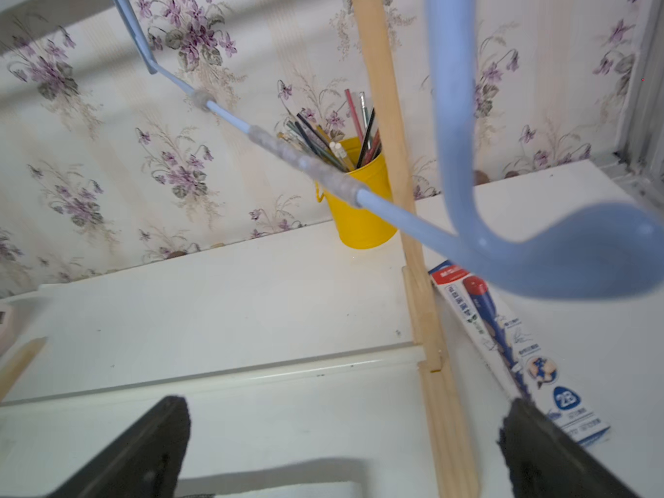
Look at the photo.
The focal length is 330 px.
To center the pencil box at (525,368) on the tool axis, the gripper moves 15.4 centimeters to the right and 13.2 centimeters down.
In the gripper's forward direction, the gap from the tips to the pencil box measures 13.5 centimeters.
